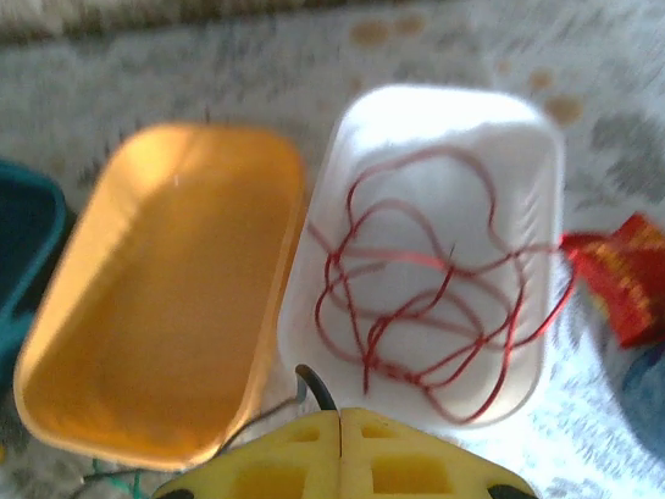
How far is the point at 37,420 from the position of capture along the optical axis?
29.3cm

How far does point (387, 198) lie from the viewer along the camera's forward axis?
0.397m

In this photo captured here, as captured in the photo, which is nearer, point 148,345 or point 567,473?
point 567,473

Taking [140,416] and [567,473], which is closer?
[567,473]

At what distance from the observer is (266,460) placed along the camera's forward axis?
0.234 ft

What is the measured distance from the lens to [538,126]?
1.119ft

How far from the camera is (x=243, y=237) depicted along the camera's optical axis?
398 mm

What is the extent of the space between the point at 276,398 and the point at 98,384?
137mm

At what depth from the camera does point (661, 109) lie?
0.406 metres

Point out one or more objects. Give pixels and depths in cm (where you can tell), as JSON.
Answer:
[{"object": "white tray", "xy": [537, 144], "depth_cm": 34.8}, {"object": "red packet", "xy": [632, 281], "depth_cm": 31.4}, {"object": "thin black cable", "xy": [315, 384]}, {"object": "red cable", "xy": [443, 287]}]

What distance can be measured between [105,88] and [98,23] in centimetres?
9.8

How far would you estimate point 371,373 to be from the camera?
338mm

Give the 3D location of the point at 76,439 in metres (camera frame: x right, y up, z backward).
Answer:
(-0.156, -0.116, -0.286)

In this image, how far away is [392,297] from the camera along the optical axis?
360 mm

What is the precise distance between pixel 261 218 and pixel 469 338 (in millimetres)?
192

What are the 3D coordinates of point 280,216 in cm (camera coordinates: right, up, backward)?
(-4.4, 2.8, -40.1)

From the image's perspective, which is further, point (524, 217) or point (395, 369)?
point (524, 217)

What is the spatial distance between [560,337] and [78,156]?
1.502 feet
